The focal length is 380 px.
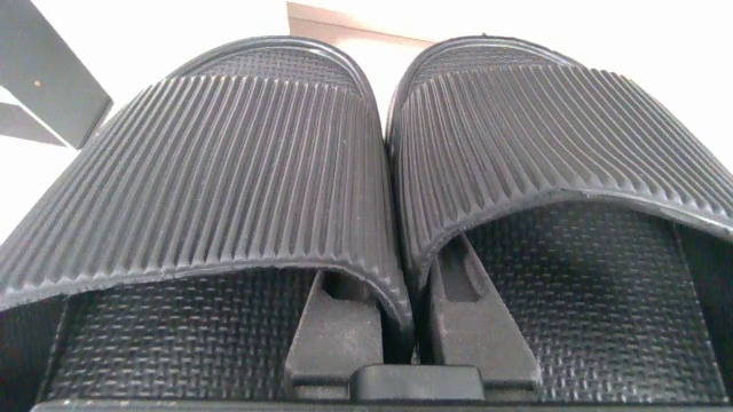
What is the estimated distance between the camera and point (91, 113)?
373mm

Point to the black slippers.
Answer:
(378, 172)
